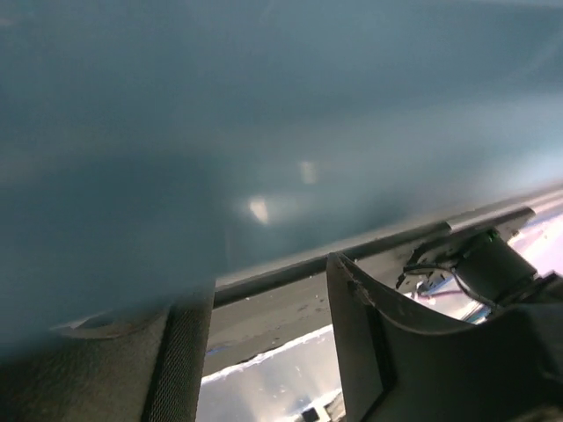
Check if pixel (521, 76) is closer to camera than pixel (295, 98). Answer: No
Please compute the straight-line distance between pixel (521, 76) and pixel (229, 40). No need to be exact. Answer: 20 centimetres
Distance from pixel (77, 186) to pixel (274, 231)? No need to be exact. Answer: 10 centimetres
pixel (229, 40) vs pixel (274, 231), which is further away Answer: Pixel (274, 231)
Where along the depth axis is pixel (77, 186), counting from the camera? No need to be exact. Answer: 13 centimetres
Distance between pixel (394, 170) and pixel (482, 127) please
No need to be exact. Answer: 7 centimetres
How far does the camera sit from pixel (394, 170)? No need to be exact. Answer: 22 centimetres
